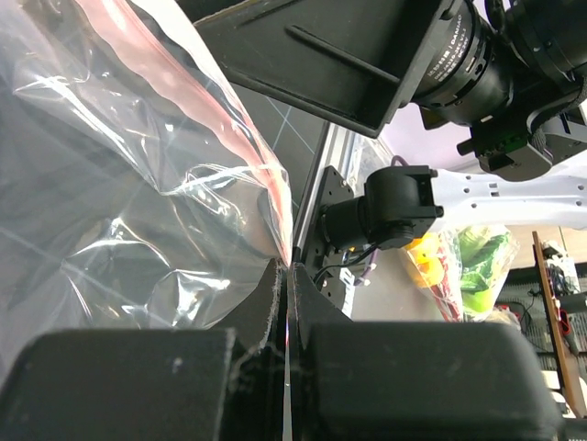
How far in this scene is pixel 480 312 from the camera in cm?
77.8

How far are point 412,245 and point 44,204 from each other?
0.513 m

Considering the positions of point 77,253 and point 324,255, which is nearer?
point 77,253

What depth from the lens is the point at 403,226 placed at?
399 mm

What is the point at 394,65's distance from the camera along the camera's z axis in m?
0.147

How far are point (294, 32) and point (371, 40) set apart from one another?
0.033 meters

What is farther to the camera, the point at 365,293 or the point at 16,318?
the point at 365,293

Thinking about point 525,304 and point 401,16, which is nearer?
point 401,16

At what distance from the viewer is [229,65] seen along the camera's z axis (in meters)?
0.133

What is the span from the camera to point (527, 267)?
2768 mm

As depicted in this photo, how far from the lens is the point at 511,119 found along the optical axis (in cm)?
22.8

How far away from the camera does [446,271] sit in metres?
0.651

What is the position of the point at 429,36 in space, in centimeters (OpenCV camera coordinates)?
(5.4, -7.4, 14.2)

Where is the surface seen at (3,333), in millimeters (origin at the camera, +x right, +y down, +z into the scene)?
(-171, 65, 209)

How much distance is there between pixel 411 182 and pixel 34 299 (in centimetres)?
35.6

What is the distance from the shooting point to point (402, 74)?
5.76 inches

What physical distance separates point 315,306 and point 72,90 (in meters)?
0.211

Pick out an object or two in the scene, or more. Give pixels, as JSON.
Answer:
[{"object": "pink-red zipper", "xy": [222, 111]}]
